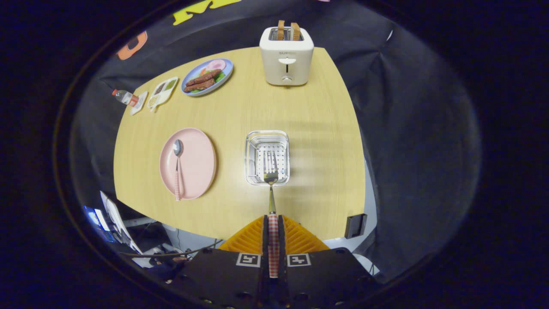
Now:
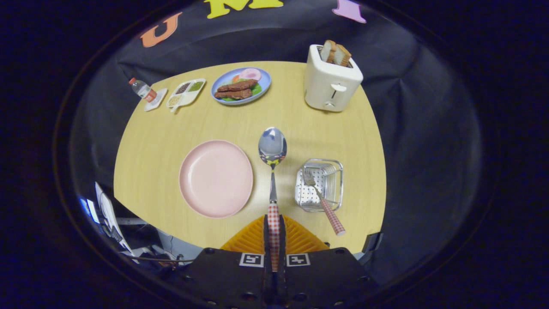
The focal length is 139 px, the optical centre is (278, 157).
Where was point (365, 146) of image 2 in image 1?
[335, 118]
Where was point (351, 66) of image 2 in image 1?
[301, 39]
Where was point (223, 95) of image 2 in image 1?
[190, 89]
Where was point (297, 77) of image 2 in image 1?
[260, 59]
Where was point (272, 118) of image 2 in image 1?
[234, 101]
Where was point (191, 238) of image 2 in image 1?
[177, 222]
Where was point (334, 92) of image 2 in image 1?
[286, 66]
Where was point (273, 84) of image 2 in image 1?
[236, 70]
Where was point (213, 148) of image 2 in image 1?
[184, 136]
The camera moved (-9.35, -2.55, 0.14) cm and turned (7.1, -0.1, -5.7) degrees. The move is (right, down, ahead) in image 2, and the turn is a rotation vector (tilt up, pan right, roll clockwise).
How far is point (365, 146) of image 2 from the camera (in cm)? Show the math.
Same point in image 1: (335, 118)
Lens distortion: too large to triangulate
Estimated depth ≈ 35.2 cm
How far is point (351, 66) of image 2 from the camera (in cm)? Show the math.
Same point in image 1: (301, 39)
Lens distortion: too large to triangulate
Estimated depth ≈ 23.1 cm
